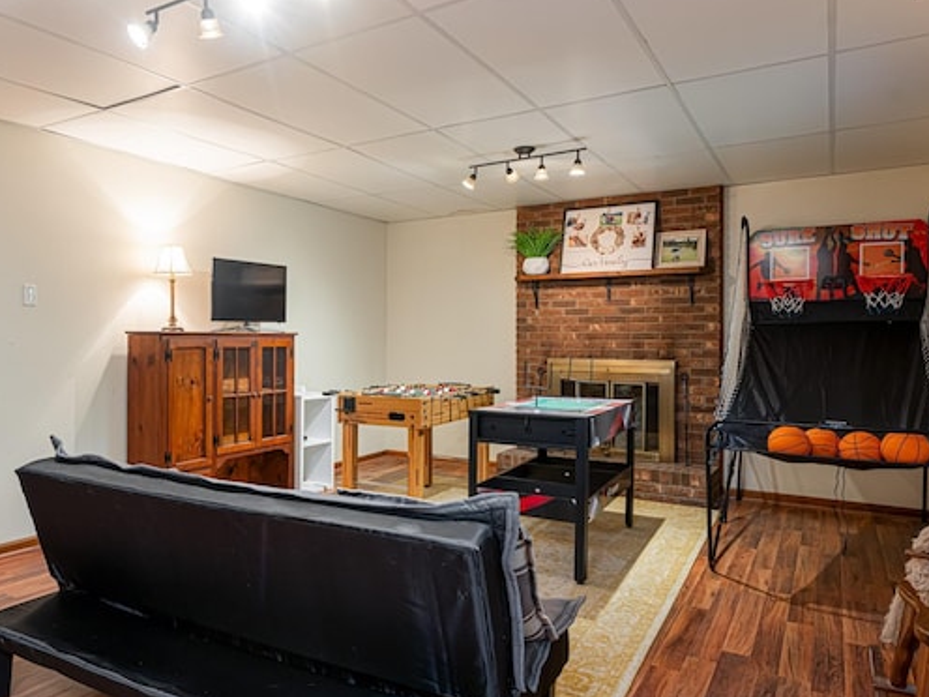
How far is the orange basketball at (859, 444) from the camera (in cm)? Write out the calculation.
Endpoints: (837, 445), (880, 445)
Real size ≈ 20.9 cm
Apparent size = 880 - 837 = 43 px
Focal length ≈ 680 px
Distance from the camera = focal length * real size / apparent size = 680 * 20.9 / 43 = 330.5 cm
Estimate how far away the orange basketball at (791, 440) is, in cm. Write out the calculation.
Endpoints: (766, 441), (810, 441)
Real size ≈ 22.2 cm
Apparent size = 810 - 766 = 44 px
Distance from the camera = focal length * real size / apparent size = 680 * 22.2 / 44 = 343.1 cm
